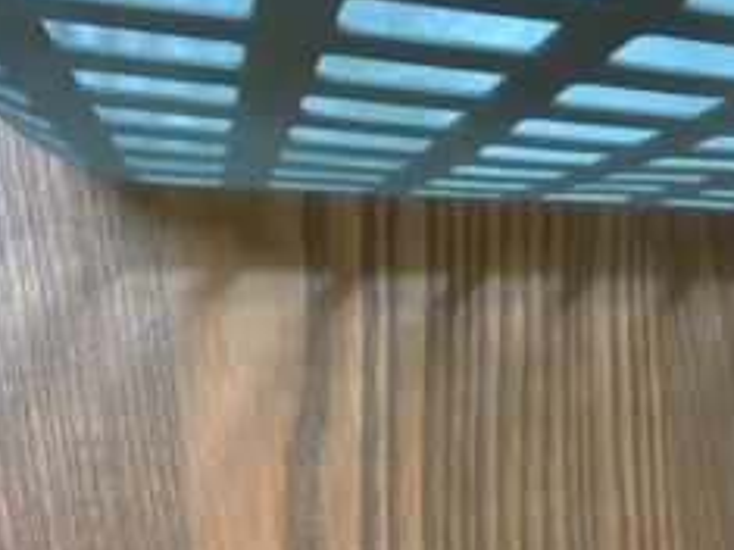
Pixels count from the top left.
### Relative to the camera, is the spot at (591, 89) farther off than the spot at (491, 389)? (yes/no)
no

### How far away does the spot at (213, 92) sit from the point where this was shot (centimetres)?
18.1 centimeters

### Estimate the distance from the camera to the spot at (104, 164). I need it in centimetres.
25.2 centimeters

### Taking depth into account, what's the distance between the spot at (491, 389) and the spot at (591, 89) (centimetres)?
16.6 centimeters

